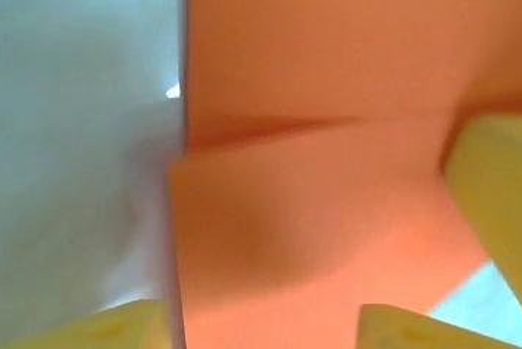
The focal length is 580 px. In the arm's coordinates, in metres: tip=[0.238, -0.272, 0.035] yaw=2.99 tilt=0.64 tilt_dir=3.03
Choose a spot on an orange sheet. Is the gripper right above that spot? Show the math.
Orange sheet: pixel (301, 228)
Spot straight below the gripper: (210, 274)
Error right in the picture ≈ 0.020 m
Error up in the picture ≈ 0.004 m
Picture right, in the arm's axes = (cos(yaw), sin(yaw)) = (cos(2.99), sin(2.99)) = (-0.989, 0.151)
Picture up, in the arm's axes = (-sin(yaw), cos(yaw)) = (-0.151, -0.989)
Move = error right · picture right + error up · picture up = 0.020 · (-0.989, 0.151) + 0.004 · (-0.151, -0.989) = (-0.020, -0.001) m
Target = tip + move = (0.238, -0.272) + (-0.020, -0.001) = (0.218, -0.273) m
Distance to move = √((-0.020)² + (-0.001)²) = 0.02002 m
Lined up (within 0.02 m)? 0.02002 ≥ 0.02, so no
